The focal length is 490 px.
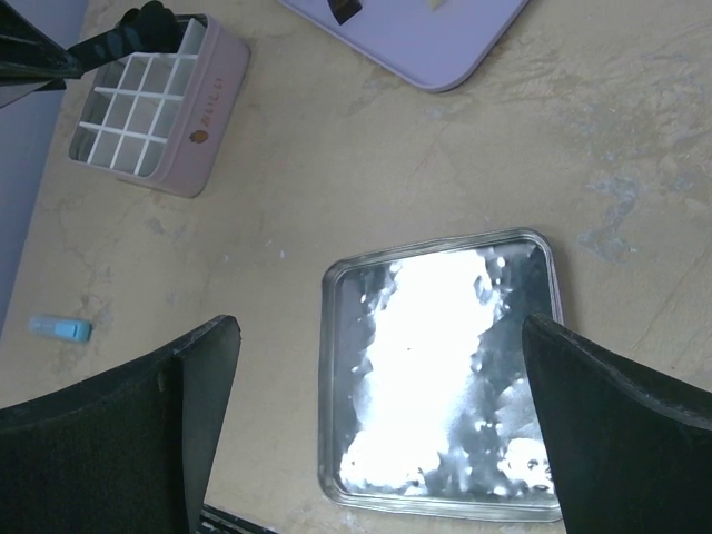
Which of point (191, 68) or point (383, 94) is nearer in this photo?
point (383, 94)

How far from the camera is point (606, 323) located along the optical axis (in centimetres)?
29.4

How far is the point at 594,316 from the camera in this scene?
0.983 ft

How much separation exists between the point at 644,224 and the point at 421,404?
192 mm

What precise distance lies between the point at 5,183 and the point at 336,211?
568 mm

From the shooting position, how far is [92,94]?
0.58 meters

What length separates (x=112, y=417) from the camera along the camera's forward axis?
0.269 ft

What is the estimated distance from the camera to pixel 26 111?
28.85 inches

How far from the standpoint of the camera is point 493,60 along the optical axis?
1.237 feet

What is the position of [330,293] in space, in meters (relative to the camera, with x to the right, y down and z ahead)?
(-0.020, 0.022, 0.402)

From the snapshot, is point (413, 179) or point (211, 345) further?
point (413, 179)

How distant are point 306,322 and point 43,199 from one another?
1.685 feet

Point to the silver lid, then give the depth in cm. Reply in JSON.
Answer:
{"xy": [438, 367], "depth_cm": 34.3}

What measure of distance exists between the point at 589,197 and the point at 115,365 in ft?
1.66

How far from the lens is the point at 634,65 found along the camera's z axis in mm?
318

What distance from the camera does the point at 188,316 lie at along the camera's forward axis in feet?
1.64

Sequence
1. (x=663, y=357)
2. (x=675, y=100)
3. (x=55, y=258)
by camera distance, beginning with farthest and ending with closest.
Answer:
(x=55, y=258) > (x=675, y=100) > (x=663, y=357)

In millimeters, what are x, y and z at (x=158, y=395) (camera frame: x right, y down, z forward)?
(-39, 26, 98)
